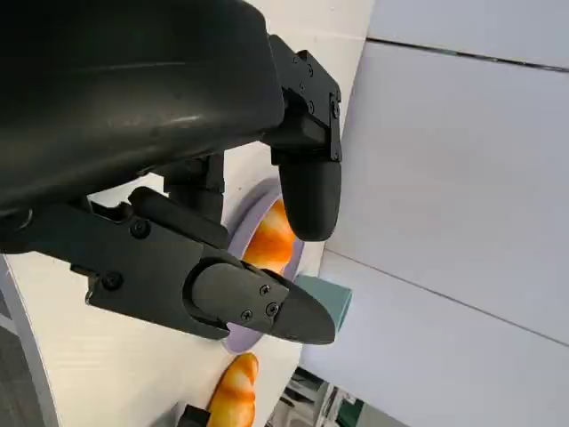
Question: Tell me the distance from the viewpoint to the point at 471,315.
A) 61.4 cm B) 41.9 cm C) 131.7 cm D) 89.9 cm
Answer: A

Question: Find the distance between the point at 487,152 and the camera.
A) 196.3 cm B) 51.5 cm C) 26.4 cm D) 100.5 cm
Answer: B

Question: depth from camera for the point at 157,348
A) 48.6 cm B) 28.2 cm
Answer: B

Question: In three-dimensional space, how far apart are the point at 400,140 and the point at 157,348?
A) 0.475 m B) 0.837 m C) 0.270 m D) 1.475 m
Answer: A

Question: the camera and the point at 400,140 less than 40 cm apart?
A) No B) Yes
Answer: A

